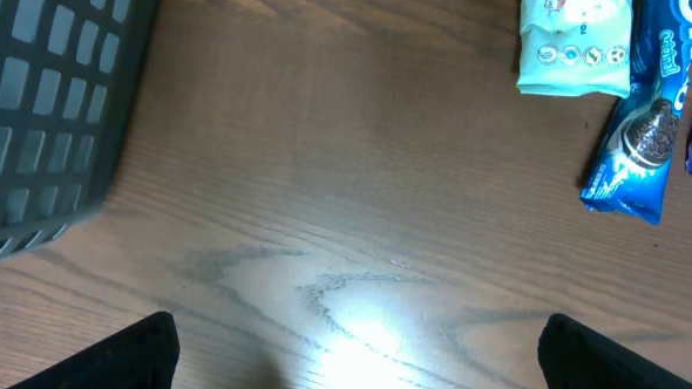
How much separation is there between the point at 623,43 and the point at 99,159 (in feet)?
1.266

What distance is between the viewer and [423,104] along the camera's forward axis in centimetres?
29.7

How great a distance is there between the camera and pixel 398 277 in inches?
12.02

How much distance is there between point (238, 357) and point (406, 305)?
148mm

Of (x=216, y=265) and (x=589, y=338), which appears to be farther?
(x=216, y=265)

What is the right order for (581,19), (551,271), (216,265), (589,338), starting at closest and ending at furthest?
(589,338), (581,19), (551,271), (216,265)

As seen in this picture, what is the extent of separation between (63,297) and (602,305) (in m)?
0.448

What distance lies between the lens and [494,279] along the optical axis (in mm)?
298

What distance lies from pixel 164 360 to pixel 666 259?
0.350m

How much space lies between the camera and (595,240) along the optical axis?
29.0 cm

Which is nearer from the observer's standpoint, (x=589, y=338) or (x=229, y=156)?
(x=589, y=338)

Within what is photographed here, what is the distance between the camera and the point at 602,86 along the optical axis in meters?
0.258

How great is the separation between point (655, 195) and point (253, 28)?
32.0 centimetres

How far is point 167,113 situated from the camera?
0.316 metres

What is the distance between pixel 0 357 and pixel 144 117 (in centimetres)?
25.2

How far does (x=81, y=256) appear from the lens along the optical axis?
32.8 centimetres

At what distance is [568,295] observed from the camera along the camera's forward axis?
293 mm

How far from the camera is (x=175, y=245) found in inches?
12.62

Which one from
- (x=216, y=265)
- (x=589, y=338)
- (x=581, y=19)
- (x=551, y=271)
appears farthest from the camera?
(x=216, y=265)

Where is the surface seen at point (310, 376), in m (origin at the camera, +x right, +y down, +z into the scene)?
(-0.030, 0.152, 0.316)

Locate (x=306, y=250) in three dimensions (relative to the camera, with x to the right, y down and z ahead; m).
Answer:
(-0.032, 0.045, 0.311)

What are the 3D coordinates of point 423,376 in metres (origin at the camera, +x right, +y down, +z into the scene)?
(0.064, 0.149, 0.307)

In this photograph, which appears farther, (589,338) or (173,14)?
(173,14)
